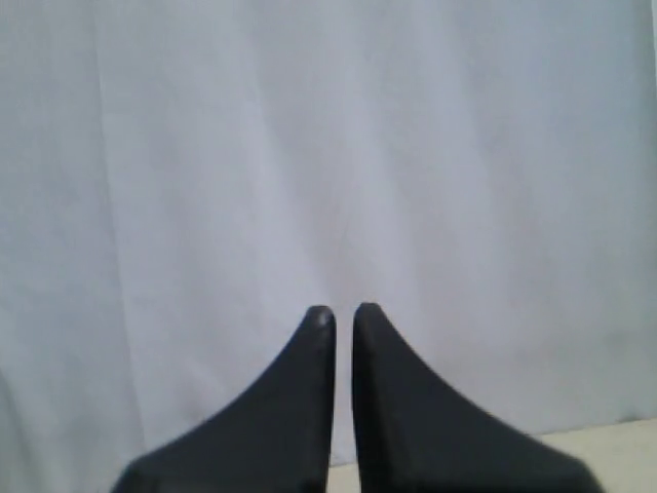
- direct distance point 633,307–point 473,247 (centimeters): 21.5
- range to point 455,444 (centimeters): 6.1
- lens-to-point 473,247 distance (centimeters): 67.1
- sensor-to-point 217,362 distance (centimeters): 72.0
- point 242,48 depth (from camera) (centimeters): 68.9
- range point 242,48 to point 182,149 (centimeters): 16.1
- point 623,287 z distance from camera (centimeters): 65.6
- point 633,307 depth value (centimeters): 65.7
